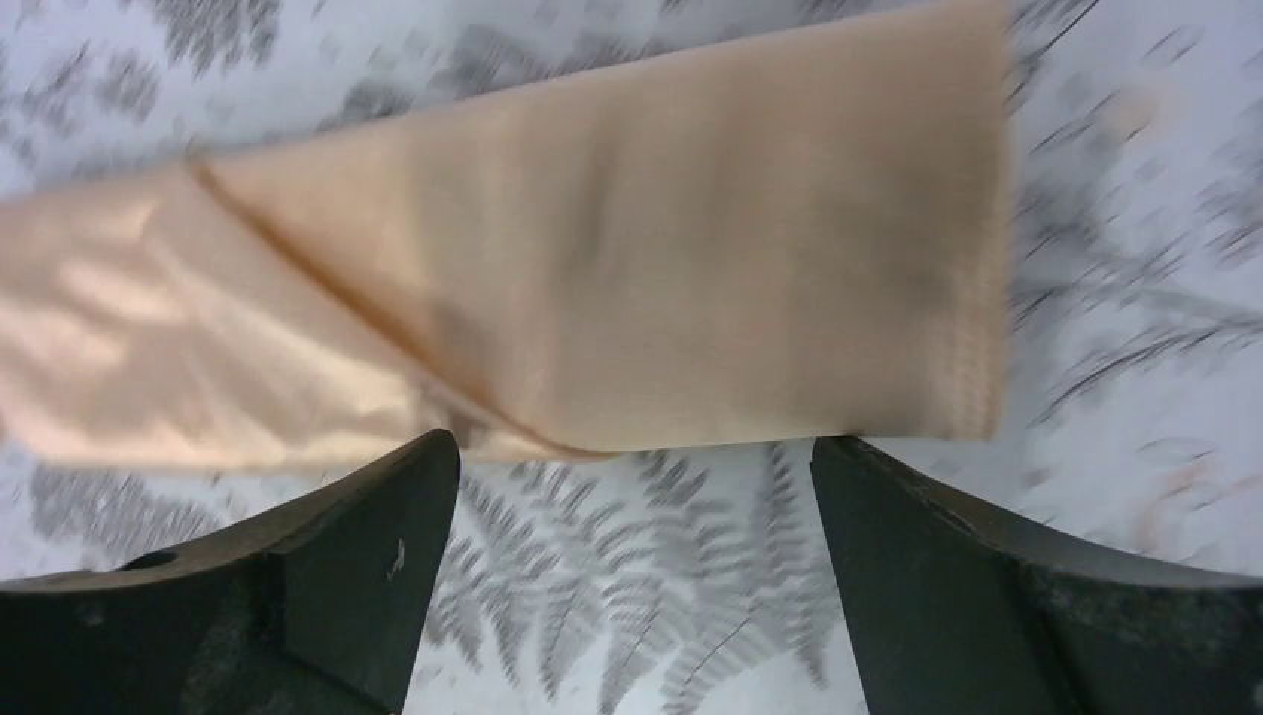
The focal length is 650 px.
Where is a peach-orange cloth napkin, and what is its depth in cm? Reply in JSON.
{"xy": [660, 252], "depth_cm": 13.9}
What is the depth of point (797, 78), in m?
0.126
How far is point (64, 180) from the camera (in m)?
0.195
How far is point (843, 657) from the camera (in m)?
0.168
